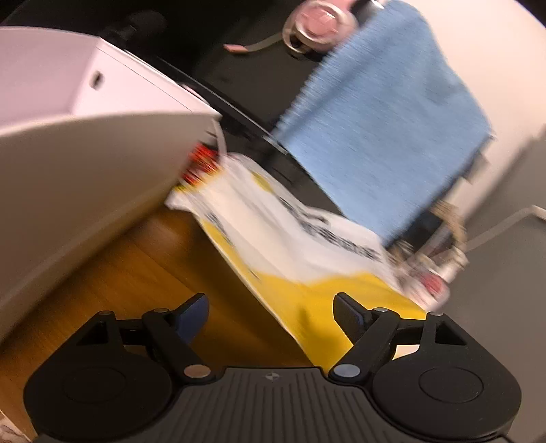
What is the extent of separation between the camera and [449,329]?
7.6 cm

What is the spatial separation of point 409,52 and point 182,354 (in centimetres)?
46.5

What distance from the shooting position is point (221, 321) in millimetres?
201

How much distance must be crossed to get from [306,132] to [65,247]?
0.36m

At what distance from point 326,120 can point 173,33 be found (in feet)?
1.04

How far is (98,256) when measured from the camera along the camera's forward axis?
0.16 metres

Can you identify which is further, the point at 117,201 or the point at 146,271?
the point at 146,271

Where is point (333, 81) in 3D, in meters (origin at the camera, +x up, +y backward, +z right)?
(0.222, -0.304, 0.085)

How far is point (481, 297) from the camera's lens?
0.33 m

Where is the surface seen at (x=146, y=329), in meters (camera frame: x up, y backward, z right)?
(-0.034, -0.081, -0.046)

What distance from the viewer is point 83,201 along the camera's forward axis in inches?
4.24

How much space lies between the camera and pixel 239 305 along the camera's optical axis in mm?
230

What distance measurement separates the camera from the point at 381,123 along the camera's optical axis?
34.9 cm

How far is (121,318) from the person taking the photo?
0.461 ft

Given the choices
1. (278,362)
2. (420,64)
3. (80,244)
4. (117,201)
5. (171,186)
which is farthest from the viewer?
(420,64)

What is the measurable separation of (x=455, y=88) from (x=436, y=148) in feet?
0.41

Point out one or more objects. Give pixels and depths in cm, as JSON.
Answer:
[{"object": "wooden desk", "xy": [143, 272], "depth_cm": 18.1}]

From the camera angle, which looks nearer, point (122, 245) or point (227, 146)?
point (122, 245)
